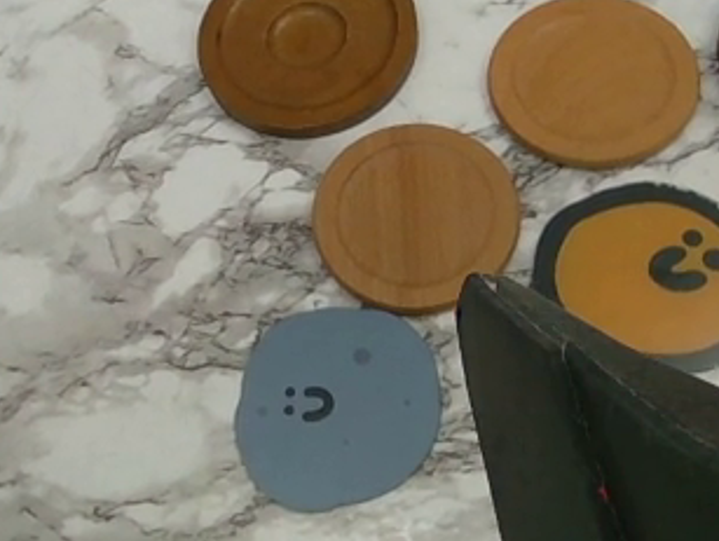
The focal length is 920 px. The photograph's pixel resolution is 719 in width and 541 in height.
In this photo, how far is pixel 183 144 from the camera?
0.443 m

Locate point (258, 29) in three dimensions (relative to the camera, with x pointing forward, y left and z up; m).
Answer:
(0.453, 0.050, 0.121)

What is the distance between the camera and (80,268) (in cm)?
42.5

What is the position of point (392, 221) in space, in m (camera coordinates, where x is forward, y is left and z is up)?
(0.411, -0.014, 0.022)

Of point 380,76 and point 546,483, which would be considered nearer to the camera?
point 546,483

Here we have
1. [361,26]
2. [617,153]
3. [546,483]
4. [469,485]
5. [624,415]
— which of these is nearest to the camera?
[624,415]

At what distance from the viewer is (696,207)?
404 millimetres

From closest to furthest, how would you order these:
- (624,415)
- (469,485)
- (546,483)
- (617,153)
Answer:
(624,415) → (546,483) → (469,485) → (617,153)

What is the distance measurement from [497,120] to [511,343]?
0.312 metres

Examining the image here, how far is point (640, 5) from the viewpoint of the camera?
43.6cm

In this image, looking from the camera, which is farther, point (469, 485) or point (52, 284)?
point (52, 284)

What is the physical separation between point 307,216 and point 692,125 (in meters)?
0.173

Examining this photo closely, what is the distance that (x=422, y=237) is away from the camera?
0.406m

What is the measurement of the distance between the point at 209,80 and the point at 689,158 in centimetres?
22.1

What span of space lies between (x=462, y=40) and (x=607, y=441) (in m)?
0.371

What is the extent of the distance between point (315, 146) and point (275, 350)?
10.1 cm

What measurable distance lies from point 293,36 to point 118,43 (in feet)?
0.318

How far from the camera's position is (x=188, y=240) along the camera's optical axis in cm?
42.5

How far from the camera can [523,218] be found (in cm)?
41.1

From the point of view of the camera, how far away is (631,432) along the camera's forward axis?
0.093 metres

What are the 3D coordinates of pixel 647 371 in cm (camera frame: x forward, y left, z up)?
(10.6, -3.1, -1.1)

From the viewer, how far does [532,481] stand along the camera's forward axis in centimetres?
12.3

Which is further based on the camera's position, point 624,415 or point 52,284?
point 52,284
